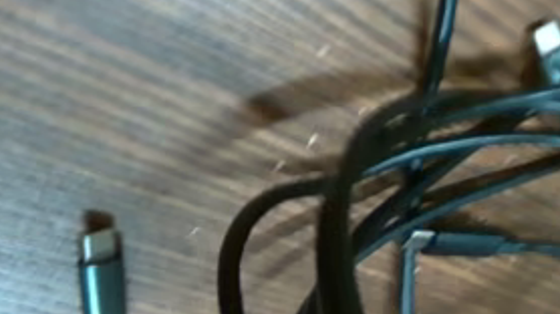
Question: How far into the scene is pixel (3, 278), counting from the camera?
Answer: 15.6 cm

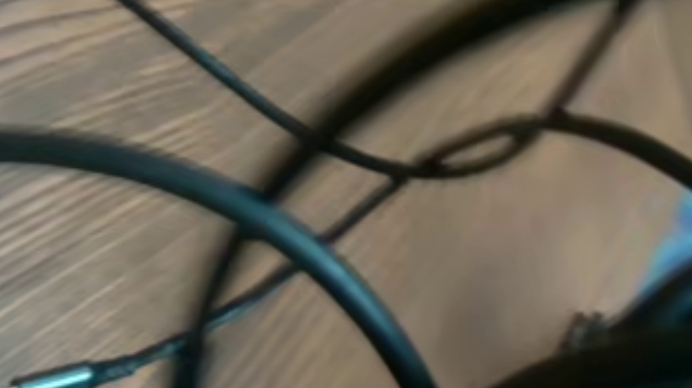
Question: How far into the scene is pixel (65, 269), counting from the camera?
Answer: 25.3 cm

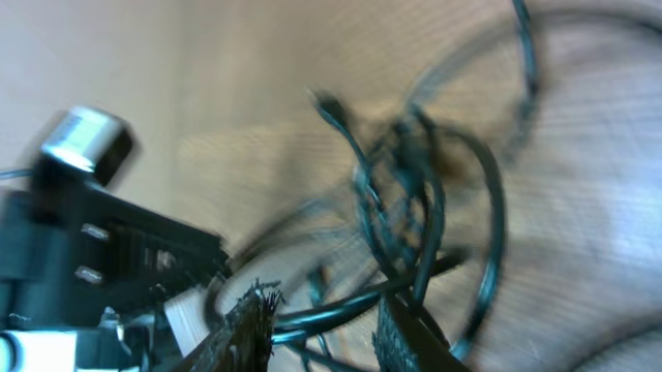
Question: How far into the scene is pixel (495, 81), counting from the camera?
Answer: 16.3 cm

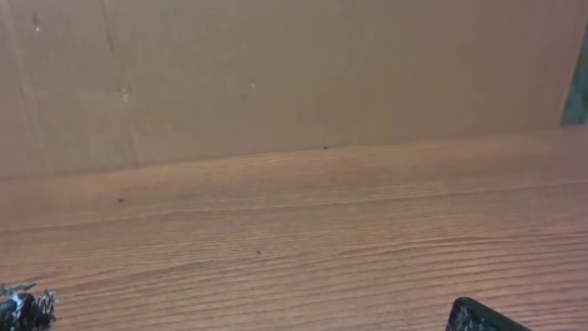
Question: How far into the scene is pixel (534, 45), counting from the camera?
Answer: 60.6 cm

